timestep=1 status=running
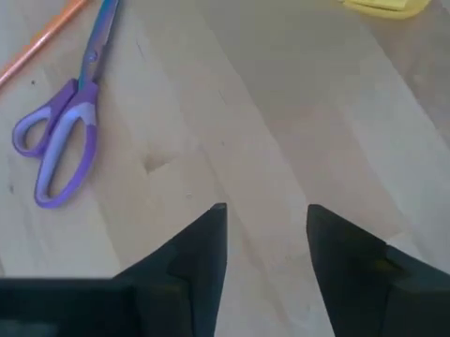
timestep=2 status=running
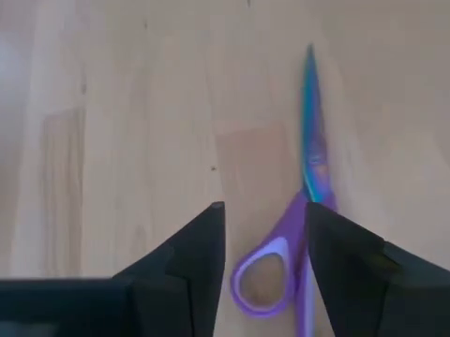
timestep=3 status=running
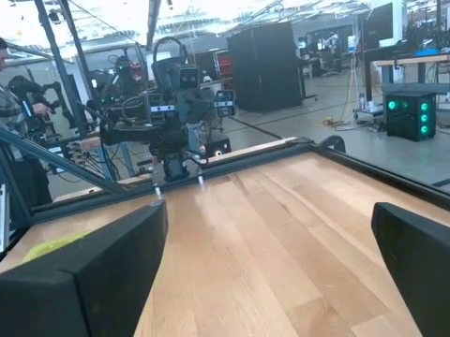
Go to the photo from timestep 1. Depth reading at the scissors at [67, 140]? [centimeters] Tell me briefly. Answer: The scissors at [67, 140] sits about 24.7cm away.
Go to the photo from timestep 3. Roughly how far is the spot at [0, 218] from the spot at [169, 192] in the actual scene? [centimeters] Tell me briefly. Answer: Approximately 34.4cm.
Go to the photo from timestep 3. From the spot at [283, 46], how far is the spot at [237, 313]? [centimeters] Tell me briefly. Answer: Roughly 465.2cm.
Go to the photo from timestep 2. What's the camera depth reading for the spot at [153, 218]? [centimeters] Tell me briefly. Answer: 19.4cm from the camera.
